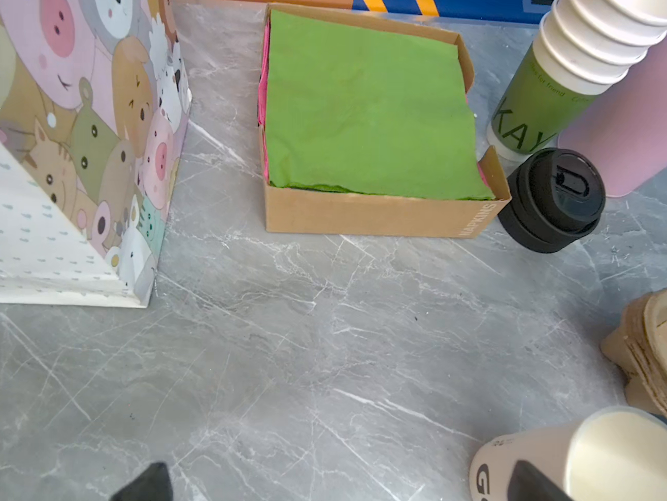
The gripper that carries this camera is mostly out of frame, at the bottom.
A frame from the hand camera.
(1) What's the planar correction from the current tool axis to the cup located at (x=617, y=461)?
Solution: Right 16.6 centimetres, down 9.6 centimetres
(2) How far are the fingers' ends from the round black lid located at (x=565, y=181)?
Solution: ~33.7 centimetres
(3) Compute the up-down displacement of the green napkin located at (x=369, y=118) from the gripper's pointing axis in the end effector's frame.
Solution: Up 7.1 centimetres
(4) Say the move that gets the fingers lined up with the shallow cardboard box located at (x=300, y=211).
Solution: Left 3.4 centimetres, up 1.1 centimetres
